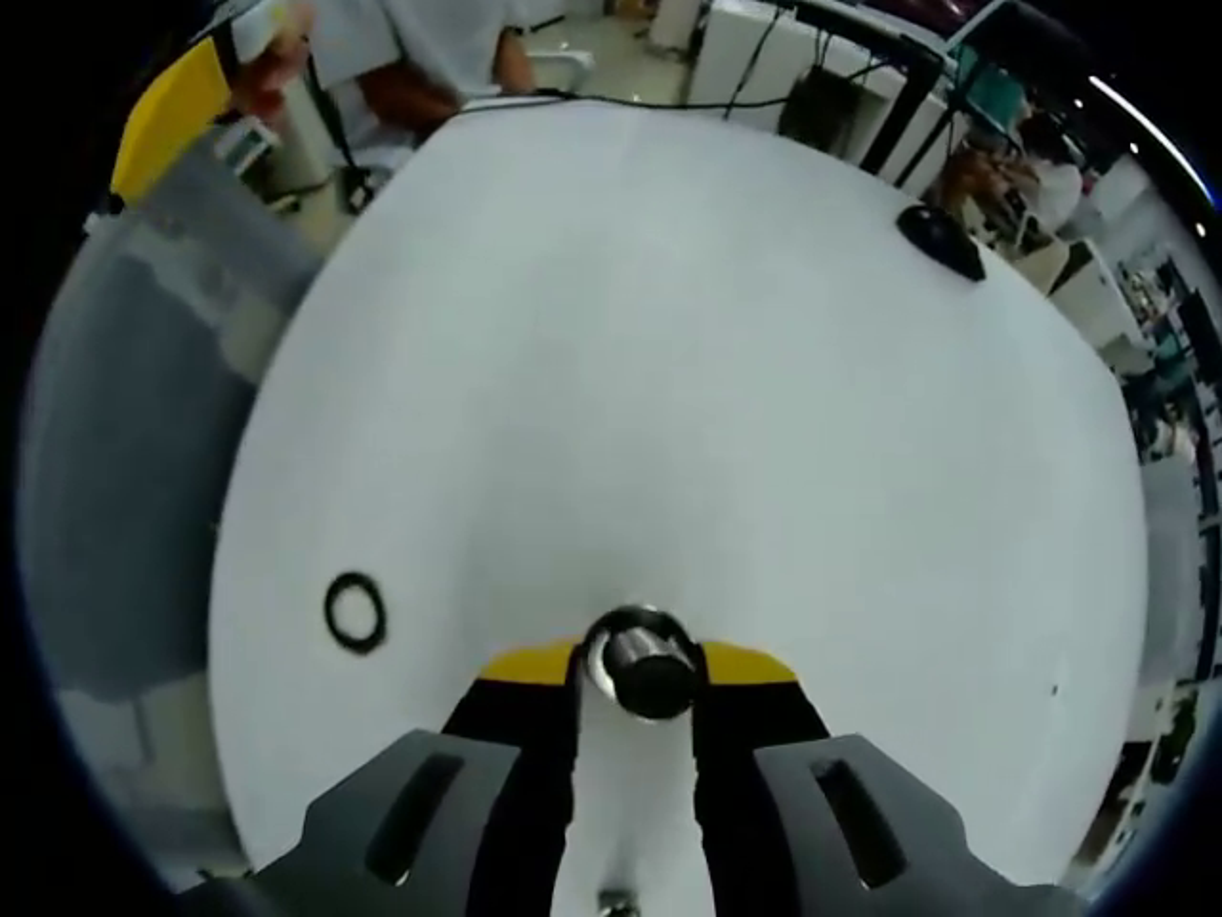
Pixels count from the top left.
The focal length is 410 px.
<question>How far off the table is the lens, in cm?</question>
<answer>approximately 15.3 centimeters</answer>
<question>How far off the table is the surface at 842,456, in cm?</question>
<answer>approximately 0.0 centimeters</answer>
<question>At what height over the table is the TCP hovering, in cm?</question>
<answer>approximately 1.6 centimeters</answer>
